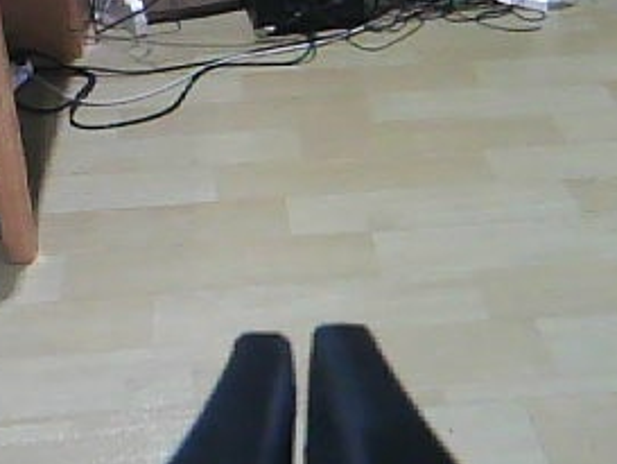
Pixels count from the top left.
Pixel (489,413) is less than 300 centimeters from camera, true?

yes

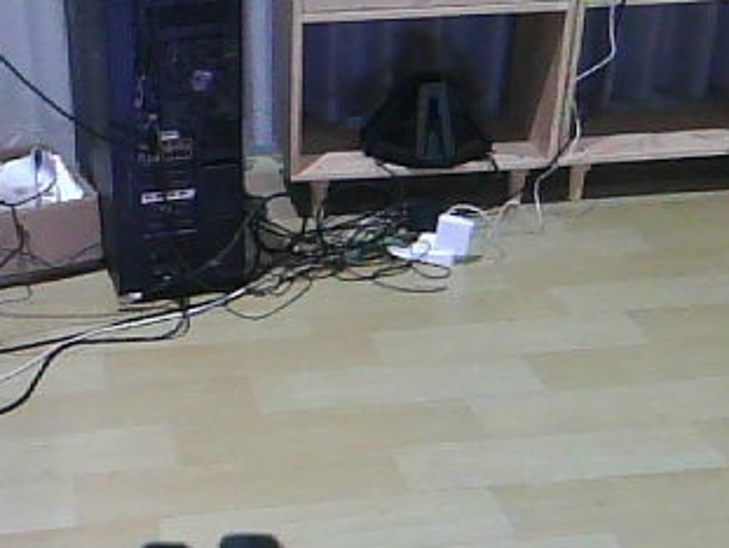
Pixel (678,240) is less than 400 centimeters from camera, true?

yes

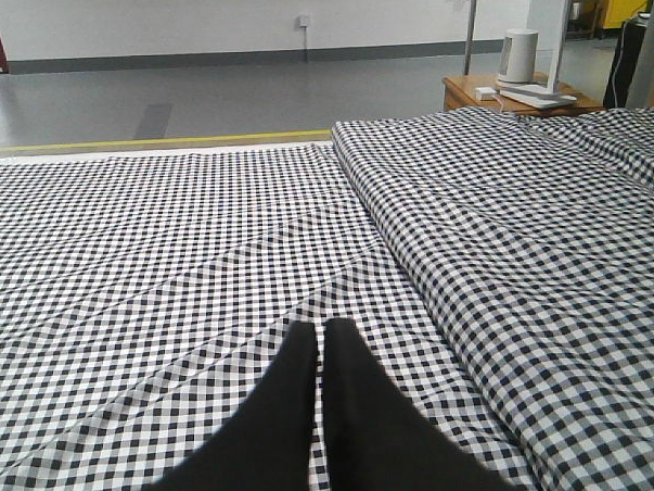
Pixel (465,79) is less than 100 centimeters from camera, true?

no

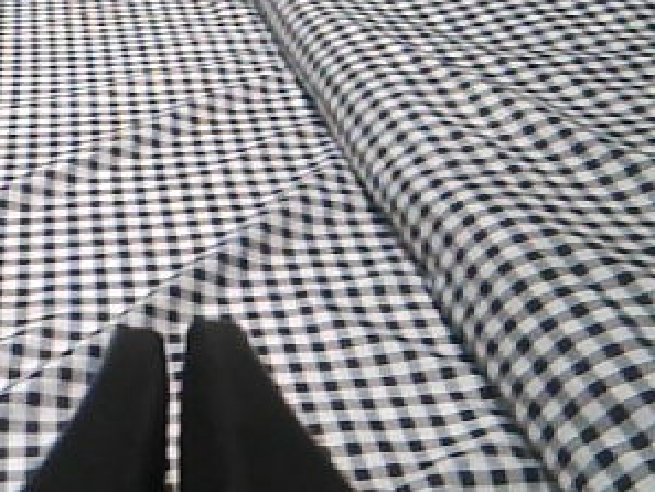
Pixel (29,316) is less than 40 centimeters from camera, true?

no

